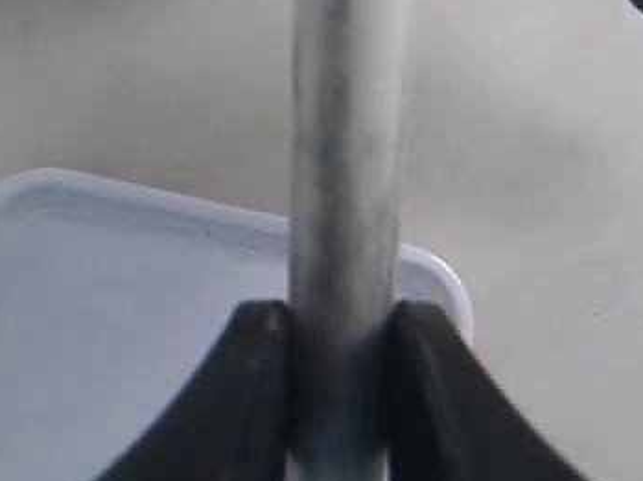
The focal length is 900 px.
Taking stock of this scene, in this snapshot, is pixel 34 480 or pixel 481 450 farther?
pixel 34 480

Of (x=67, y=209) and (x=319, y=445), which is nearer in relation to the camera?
(x=319, y=445)

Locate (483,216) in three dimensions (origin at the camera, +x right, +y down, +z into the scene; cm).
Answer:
(6.7, -1.0, 37.7)

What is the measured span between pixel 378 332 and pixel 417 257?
258mm

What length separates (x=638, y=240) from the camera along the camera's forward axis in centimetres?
38.5

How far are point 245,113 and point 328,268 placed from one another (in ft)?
0.883

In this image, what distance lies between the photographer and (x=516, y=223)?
14.92 inches

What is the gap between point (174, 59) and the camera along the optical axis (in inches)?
14.22

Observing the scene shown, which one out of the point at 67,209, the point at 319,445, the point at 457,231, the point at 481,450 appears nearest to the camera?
the point at 481,450

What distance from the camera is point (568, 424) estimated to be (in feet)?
1.252

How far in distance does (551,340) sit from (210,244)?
0.476 feet

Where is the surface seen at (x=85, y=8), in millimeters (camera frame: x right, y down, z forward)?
(-94, -93, 357)

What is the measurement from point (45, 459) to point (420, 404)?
0.959 feet

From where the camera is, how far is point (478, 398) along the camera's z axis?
9.3cm

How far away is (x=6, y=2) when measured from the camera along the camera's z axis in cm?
35.3

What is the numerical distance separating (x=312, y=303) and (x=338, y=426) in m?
0.016

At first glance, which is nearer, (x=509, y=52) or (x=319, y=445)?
(x=319, y=445)

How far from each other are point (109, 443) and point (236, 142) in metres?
0.124

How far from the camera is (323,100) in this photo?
0.312 ft

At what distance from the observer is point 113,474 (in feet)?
0.262

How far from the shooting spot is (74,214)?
0.353 meters

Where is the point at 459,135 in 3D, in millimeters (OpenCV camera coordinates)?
(58, -44, 376)

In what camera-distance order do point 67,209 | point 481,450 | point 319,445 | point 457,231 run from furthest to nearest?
point 457,231
point 67,209
point 319,445
point 481,450
